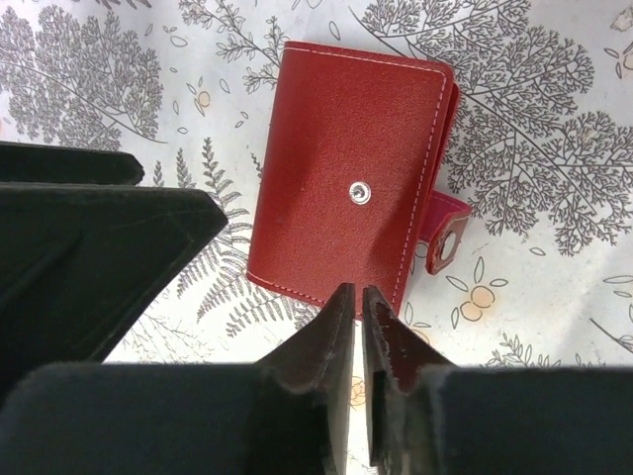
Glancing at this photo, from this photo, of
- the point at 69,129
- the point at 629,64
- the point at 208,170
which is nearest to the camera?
the point at 629,64

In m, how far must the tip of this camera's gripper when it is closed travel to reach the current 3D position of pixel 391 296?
0.023

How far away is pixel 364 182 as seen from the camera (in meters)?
0.163

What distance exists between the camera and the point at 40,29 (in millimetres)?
270

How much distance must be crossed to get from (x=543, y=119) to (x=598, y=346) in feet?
0.290

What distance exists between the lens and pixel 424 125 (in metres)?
0.150

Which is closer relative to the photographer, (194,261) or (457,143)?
(457,143)

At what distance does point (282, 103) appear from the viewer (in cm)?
17.5

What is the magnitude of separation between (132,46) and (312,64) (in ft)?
0.409

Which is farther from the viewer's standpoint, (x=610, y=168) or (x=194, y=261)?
(x=194, y=261)

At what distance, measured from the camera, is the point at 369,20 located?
6.84 inches

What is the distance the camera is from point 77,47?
258 millimetres

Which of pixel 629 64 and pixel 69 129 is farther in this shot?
pixel 69 129

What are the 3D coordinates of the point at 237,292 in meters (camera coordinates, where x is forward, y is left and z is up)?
(0.231, 0.041, -0.029)

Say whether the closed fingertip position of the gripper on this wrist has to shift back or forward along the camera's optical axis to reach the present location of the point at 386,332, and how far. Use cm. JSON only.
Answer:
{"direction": "back", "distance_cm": 5.2}

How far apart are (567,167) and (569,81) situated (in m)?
0.030

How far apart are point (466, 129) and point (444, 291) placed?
0.219 ft

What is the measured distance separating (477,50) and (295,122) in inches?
2.94

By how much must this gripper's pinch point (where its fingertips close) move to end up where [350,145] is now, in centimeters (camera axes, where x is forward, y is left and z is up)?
(1.5, 0.1, 5.5)

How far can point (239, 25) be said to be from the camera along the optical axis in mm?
204

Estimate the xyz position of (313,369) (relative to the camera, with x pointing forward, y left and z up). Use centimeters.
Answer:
(7.6, 0.0, -2.4)

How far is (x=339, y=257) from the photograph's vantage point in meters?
0.173

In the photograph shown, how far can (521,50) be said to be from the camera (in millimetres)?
149

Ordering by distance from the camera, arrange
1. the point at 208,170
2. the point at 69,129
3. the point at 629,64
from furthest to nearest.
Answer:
the point at 69,129
the point at 208,170
the point at 629,64

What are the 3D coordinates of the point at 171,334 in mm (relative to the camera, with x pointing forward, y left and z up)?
(261, 84, -58)

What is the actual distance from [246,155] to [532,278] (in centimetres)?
14.1

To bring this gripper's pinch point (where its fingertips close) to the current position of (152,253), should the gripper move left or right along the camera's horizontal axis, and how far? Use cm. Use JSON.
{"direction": "left", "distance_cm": 5.6}
